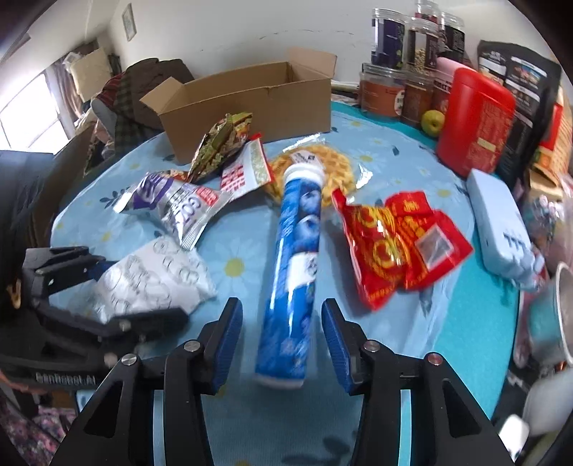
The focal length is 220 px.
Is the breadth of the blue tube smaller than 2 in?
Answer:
Yes
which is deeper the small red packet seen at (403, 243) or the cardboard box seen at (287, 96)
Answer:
The cardboard box
